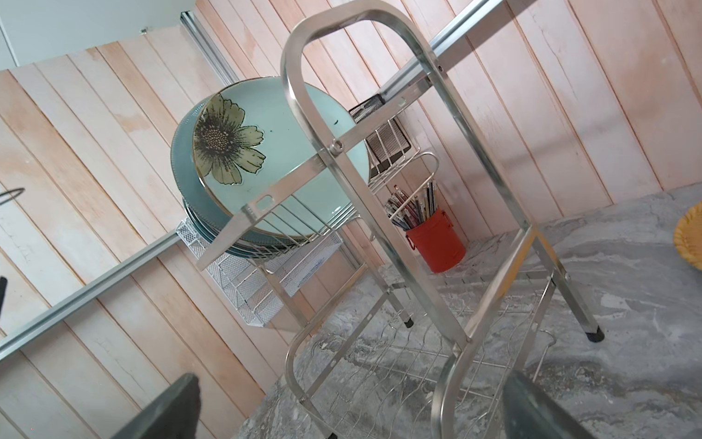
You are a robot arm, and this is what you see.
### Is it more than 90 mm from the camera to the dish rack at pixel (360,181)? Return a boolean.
True

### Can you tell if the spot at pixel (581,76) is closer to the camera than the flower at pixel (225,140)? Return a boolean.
False

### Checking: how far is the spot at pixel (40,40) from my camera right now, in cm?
69.2 cm

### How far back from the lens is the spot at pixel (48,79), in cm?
73.2 cm

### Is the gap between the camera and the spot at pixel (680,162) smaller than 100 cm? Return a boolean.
True

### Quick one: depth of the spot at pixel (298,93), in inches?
8.2 in

